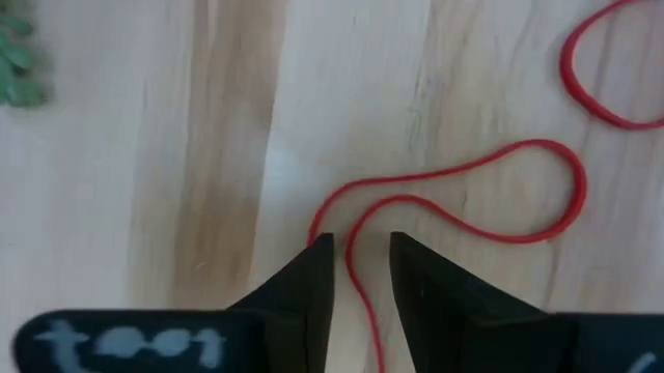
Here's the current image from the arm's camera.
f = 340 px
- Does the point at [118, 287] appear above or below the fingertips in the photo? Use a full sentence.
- The point at [118, 287] appears below the fingertips in the photo.
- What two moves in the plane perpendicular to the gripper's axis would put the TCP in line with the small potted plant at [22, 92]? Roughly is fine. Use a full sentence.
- To line the gripper up with the small potted plant at [22, 92] in its own frame, it should move 4 in to the left and 2 in up.
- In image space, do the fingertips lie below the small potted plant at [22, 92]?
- Yes.
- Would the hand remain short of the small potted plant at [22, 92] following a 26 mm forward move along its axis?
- no
